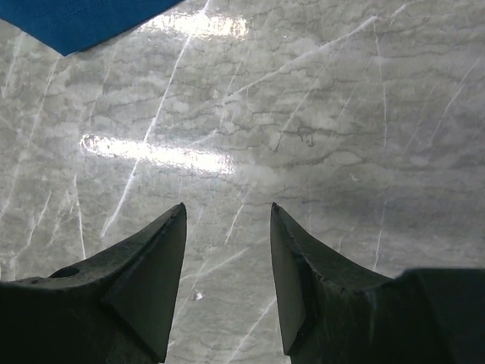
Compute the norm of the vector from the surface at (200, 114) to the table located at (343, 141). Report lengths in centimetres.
8.6 cm
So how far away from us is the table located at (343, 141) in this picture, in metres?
0.191 m
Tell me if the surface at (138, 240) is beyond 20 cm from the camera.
No
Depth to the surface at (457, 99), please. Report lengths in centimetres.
17.4 cm
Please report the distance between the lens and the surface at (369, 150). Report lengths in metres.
0.190 m
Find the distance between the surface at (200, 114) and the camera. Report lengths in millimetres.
203 mm
